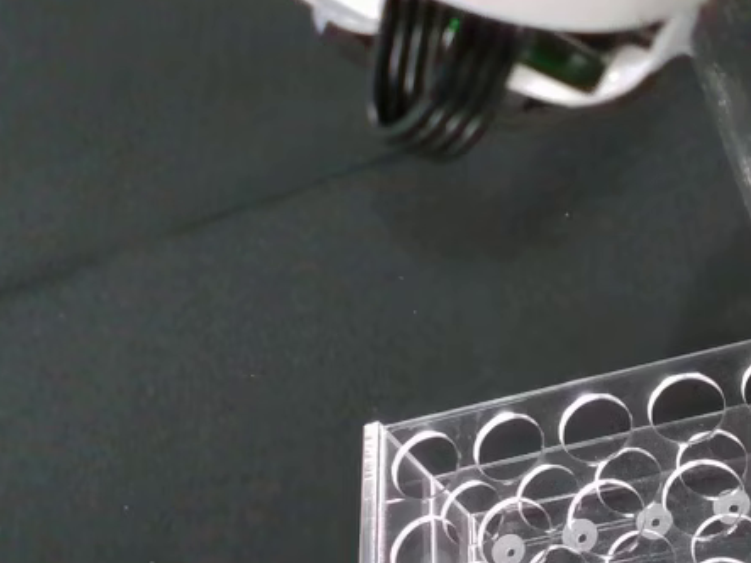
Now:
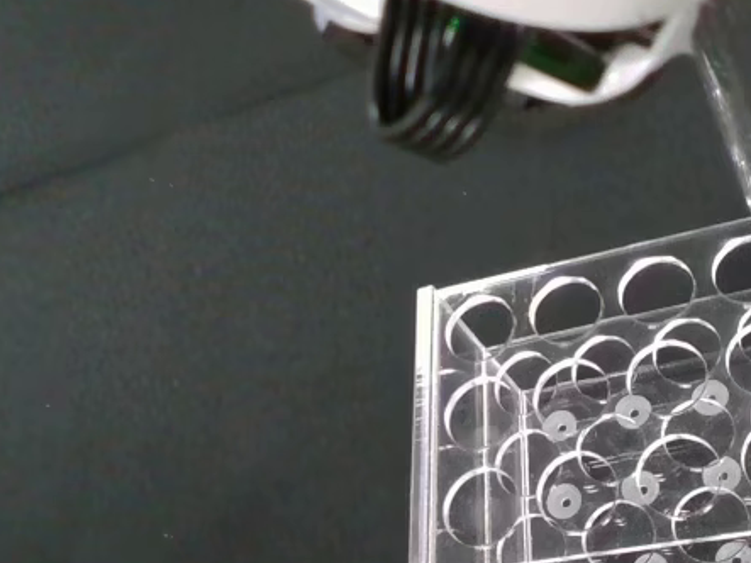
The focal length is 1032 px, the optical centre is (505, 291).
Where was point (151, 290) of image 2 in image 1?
[103, 409]
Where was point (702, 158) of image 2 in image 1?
[644, 280]
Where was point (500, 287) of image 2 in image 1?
[446, 422]
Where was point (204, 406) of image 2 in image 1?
[154, 529]
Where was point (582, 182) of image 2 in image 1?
[529, 302]
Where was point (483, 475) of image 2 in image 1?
out of view
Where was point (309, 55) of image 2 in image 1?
[264, 172]
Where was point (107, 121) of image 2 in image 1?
[62, 235]
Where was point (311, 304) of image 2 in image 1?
[263, 424]
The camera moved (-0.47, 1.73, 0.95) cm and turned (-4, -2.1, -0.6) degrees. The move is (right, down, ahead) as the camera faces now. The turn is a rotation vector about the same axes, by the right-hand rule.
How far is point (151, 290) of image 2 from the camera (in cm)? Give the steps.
Same point in image 1: (103, 409)
Lens distortion: small
Corrected for the turn = (103, 409) rotated by (4, 2.1, 0.6) degrees = (147, 331)
Parallax in y = 331 - 290 = 41 px
Pixels from centre = 331 - 291 = 40 px
Depth = (focal length × move down - pixels from centre × move ahead) / parallax = (1032 × 1.73 - 40 × 0.95) / 41 = (1785.36 - 38) / 41 = 1747.36 / 41 = 42.6 cm
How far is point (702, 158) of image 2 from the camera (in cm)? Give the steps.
Same point in image 1: (644, 280)
Lens distortion: small
Corrected for the turn = (644, 280) rotated by (4, 2.1, 0.6) degrees = (684, 209)
Parallax in y = 209 - 158 = 51 px
Pixels from centre = 209 - 291 = -82 px
Depth = (focal length × move down - pixels from centre × move ahead) / parallax = (1032 × 1.73 - (-82) × 0.95) / 51 = (1785.36 - (-77.9)) / 51 = 1863.26 / 51 = 36.5 cm
